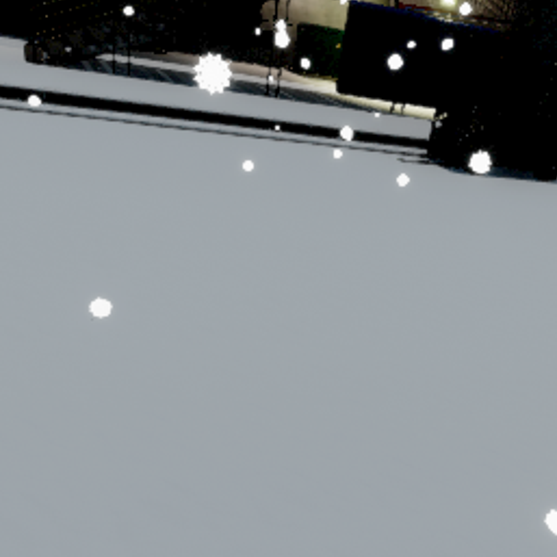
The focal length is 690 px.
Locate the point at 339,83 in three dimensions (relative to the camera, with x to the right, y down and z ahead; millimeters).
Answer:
(1496, -4374, 16797)

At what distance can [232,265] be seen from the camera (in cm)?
646

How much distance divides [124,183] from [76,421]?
5069 millimetres

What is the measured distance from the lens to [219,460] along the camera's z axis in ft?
11.9

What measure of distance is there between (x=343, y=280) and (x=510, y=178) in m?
7.81

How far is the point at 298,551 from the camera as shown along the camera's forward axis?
304 cm

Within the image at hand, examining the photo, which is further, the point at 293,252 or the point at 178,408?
the point at 293,252

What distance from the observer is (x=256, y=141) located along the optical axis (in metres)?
12.3

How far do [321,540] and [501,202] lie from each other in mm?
8861

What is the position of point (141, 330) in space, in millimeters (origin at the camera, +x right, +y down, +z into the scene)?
(-924, 392, 4956)

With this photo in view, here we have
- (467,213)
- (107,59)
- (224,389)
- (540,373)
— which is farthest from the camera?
(107,59)

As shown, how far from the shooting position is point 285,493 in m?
3.44

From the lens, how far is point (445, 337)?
558 centimetres

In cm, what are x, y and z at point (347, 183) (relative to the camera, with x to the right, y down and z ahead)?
(107, -134, 1046)

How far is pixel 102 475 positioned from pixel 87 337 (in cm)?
154

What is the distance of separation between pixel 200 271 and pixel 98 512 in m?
3.23

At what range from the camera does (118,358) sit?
14.9ft

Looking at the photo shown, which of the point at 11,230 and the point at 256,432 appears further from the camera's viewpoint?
the point at 11,230

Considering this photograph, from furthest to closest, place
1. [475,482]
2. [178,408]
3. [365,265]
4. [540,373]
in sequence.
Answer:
[365,265]
[540,373]
[178,408]
[475,482]

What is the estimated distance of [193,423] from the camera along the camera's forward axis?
155 inches

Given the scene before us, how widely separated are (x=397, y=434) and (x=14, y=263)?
11.1 ft

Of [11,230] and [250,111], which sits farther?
[250,111]

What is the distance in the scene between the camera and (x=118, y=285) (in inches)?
223
